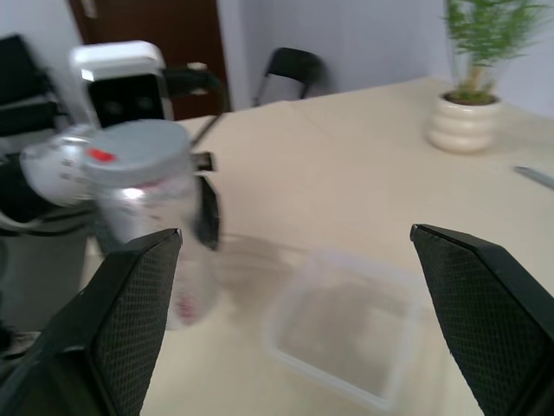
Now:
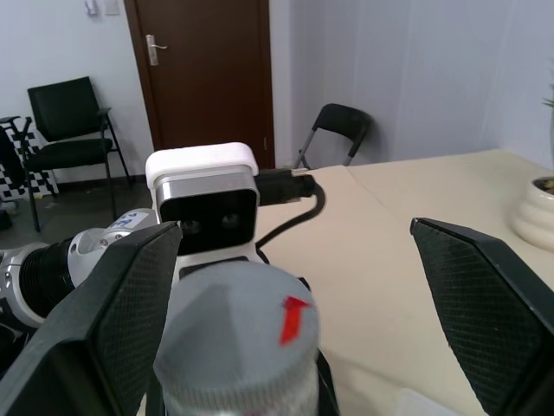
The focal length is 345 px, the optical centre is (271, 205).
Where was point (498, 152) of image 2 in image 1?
[427, 79]
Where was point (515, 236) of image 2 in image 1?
[429, 144]
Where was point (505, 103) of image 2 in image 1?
[432, 32]
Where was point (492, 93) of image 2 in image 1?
[422, 22]
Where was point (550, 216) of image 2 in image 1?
[455, 123]
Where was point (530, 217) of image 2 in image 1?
[440, 127]
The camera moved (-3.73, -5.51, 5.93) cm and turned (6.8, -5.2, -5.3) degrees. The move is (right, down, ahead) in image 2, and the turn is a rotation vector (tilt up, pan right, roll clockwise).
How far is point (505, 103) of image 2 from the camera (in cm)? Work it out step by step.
Same point in image 1: (432, 32)
Lens distortion: small
With the camera's turn undone = (432, 32) rotated by (-6.8, 5.2, 5.3) degrees = (476, 90)
Shift in x = 476 − 505 = -29 px
Pixels from centre = 476 − 271 = 205 px
Depth = (focal length × move right − pixels from centre × move ahead) ÷ shift = (345 × (-3.73) − 205 × 5.93) ÷ (-29) = (-1286.85 − 1215.65) ÷ (-29) = -2502.5 ÷ (-29) = 86.3 cm
